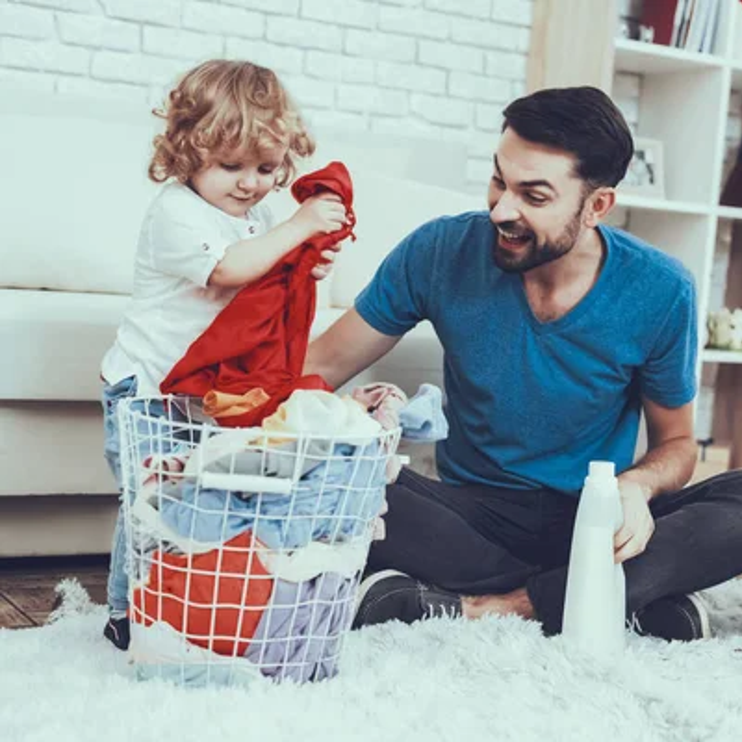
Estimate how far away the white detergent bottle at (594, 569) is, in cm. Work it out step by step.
Edges: (595, 461), (595, 654)
Physical size: about 24.9 cm
Apparent size = 654 - 461 = 193 px
Focal length: about 1310 px
Distance = focal length * physical size / apparent size = 1310 * 24.9 / 193 = 169.0 cm
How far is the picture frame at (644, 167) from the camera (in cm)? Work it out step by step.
Edges: (641, 137), (641, 196)
Physical size: about 15.6 cm
Apparent size = 196 - 137 = 59 px
Distance = focal length * physical size / apparent size = 1310 * 15.6 / 59 = 346.4 cm
